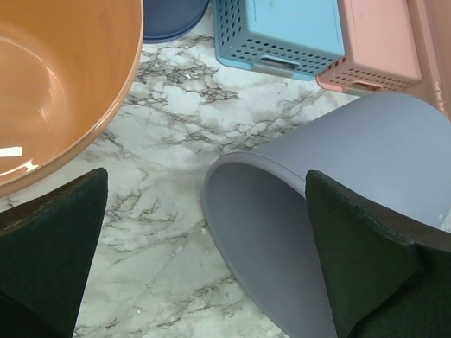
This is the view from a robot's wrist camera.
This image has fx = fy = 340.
Lateral offset direction of the orange bucket at (42, 28) relative to the TCP: left or right? Tell me briefly. The answer is left.
To get my fingers lined up with the grey bucket at (386, 145), which way and how far do I move sideways? Tell me briefly. 0.166 m right or so.
find the forward offset of the grey bucket at (386, 145) from the fingertips along the gripper's pointing direction
Tell me briefly. Looks like 0.119 m.
how much further does the gripper need to advance to be level with the orange bucket at (42, 28)
Tell me briefly. About 0.245 m.
